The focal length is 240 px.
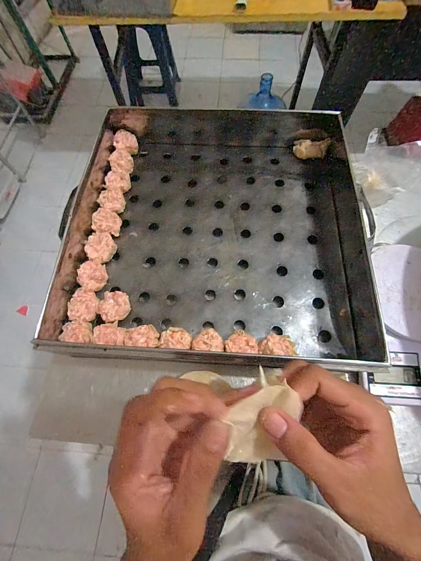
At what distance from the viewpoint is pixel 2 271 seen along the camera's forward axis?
1.352m

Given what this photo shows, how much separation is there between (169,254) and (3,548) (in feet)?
4.352

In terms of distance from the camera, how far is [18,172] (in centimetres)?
146.1

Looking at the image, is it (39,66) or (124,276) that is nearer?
(124,276)

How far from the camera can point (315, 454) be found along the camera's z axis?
5.93 inches

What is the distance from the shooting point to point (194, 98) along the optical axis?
1703 mm

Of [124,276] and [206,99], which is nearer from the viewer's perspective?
[124,276]

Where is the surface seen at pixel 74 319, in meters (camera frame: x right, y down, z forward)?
(-0.178, 0.051, 0.313)

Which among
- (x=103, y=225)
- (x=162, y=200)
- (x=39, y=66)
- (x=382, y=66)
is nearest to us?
(x=103, y=225)

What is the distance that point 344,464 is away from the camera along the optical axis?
0.497 ft

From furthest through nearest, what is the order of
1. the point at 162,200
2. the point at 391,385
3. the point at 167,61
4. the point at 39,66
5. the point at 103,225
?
the point at 39,66
the point at 167,61
the point at 162,200
the point at 103,225
the point at 391,385

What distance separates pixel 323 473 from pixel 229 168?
0.427m

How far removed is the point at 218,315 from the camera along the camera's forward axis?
0.337 m

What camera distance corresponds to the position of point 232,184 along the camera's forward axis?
0.418 meters

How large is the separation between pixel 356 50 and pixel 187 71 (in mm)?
1646

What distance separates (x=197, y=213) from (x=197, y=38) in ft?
7.769

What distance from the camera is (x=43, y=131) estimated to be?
5.283 ft

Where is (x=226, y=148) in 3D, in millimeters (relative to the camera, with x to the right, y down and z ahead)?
(29, -245, 442)

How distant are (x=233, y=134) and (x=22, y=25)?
7.359 ft

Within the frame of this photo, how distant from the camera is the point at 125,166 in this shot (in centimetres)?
41.0

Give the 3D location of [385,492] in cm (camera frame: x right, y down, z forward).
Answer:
(11.4, 13.9, 15.7)

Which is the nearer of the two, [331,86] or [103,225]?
[103,225]

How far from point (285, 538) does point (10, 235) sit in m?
1.775
